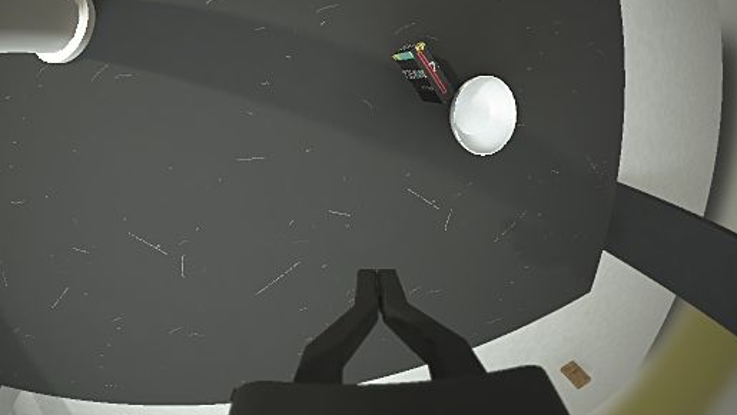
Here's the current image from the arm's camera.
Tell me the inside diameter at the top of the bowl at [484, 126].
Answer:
0.09m
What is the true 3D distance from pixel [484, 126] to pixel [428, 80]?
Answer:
0.13m
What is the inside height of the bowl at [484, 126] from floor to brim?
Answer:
0.03m
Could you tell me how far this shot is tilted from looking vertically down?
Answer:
27°
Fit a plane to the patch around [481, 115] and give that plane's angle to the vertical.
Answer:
89°
